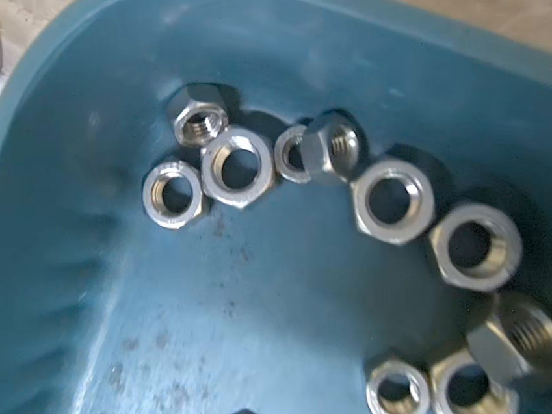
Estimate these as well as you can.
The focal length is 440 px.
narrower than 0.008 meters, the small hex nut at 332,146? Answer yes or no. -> No.
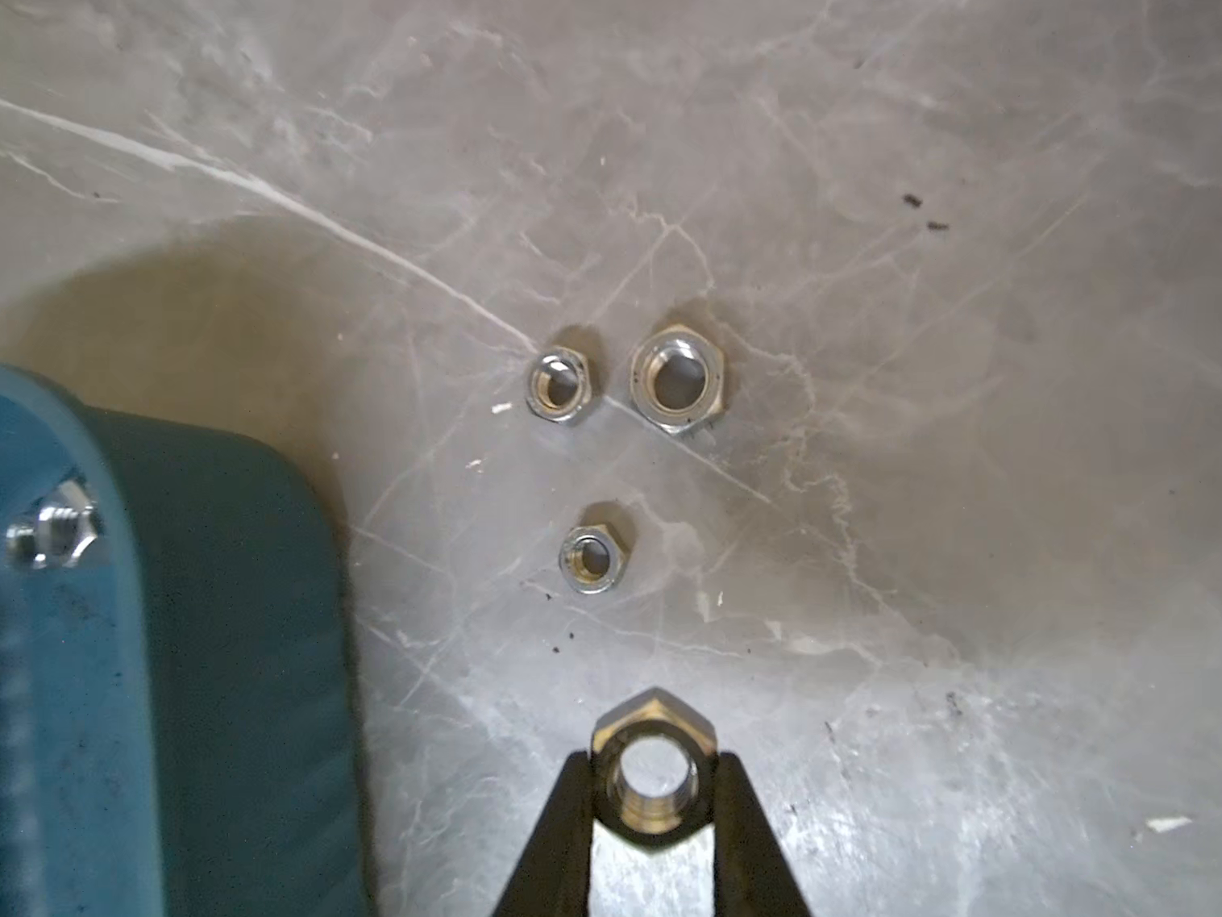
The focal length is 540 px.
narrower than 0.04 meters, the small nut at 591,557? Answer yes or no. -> Yes.
